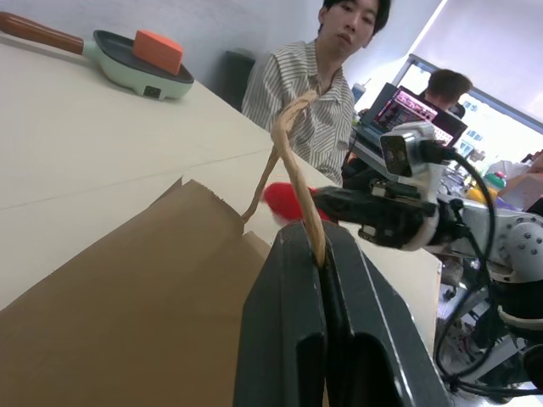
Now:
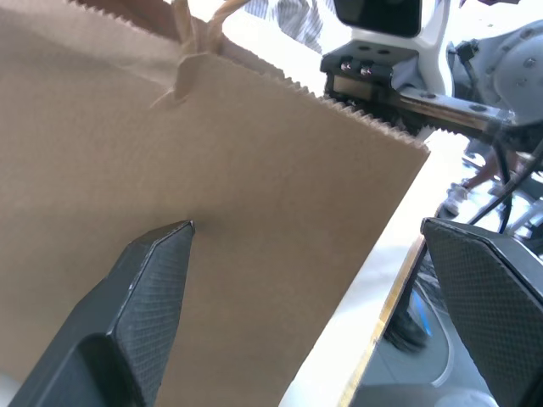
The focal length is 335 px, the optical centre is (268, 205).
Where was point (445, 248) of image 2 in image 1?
on the gripper
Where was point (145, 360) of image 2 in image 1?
on the gripper
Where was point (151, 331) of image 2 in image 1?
on the gripper
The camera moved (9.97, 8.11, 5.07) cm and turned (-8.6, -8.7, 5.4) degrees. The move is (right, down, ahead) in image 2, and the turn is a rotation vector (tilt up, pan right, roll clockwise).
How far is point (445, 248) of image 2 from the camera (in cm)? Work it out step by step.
Match in image 1: it moves with the camera, so can't triangulate
Depth by eye ≈ 8.8 cm
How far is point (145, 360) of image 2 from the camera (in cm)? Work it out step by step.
Match in image 1: it moves with the camera, so can't triangulate
Depth by eye ≈ 6.4 cm
